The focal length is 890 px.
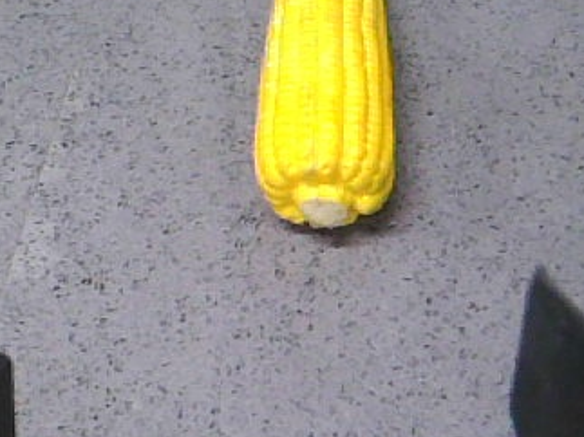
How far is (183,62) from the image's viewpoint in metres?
0.39

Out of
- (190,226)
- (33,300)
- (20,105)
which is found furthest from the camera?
(20,105)

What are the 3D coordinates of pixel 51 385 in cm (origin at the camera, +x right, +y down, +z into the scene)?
(-7.9, 5.5, 29.7)

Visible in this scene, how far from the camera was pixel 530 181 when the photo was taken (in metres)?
0.36

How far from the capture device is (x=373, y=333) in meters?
0.31

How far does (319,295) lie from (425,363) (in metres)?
0.04

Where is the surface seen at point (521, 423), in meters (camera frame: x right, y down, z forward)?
(0.029, 0.026, 0.119)

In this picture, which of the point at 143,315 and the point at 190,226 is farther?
the point at 190,226

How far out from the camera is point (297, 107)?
1.035ft

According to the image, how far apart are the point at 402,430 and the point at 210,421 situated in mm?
61

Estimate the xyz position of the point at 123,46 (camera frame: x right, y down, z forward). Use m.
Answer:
(-0.076, -0.078, 0.392)

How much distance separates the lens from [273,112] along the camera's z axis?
0.32 meters

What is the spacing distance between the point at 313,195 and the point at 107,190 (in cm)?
8.8

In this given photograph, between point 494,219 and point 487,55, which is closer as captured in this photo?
point 494,219

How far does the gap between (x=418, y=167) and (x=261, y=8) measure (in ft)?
0.38

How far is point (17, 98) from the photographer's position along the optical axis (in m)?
0.37

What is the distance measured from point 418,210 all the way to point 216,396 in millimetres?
107

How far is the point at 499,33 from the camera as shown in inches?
15.98

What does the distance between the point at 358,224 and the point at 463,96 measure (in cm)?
8.4

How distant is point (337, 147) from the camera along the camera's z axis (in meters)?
0.30

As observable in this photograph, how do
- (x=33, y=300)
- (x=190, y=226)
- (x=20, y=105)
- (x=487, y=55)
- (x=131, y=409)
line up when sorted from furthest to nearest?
1. (x=487, y=55)
2. (x=20, y=105)
3. (x=190, y=226)
4. (x=33, y=300)
5. (x=131, y=409)

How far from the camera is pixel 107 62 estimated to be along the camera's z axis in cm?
38.7
